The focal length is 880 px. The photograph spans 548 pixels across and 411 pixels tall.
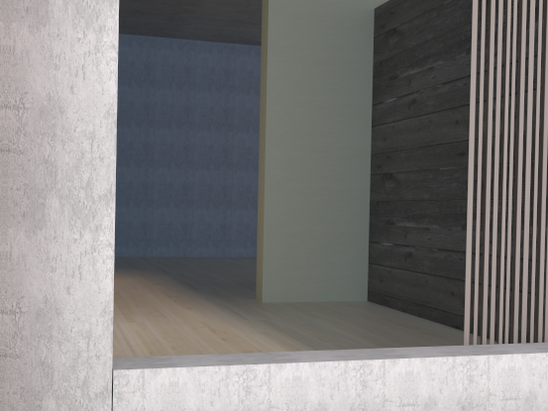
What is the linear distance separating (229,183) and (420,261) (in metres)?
6.24

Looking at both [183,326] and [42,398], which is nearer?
[42,398]

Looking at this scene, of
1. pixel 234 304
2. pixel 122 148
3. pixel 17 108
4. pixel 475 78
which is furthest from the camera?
pixel 122 148

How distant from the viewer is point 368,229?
6.42 meters

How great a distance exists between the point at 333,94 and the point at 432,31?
3.70 feet

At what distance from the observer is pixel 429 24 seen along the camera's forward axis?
5451mm

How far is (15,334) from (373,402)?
0.97 metres

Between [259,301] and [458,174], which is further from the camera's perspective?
[259,301]

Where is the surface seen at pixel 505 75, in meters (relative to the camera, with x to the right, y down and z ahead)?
(0.75, -0.42, 2.79)

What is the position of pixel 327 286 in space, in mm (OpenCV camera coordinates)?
(388, 588, 6348)

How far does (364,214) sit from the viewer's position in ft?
21.0

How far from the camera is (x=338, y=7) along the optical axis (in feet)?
20.9

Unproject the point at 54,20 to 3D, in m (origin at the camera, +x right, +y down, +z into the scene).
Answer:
(-0.54, -0.46, 2.24)

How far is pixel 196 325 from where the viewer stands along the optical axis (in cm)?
503

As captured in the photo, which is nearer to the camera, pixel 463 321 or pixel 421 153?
pixel 463 321

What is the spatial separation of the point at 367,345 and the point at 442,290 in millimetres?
989

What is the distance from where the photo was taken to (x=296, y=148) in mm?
6286

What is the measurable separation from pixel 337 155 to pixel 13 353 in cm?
434

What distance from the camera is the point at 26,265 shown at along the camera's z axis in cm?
223

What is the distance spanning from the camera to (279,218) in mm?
6257

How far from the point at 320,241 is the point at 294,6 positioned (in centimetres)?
168

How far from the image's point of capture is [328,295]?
6.35 meters

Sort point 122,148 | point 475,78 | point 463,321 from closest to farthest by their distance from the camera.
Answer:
point 475,78 < point 463,321 < point 122,148
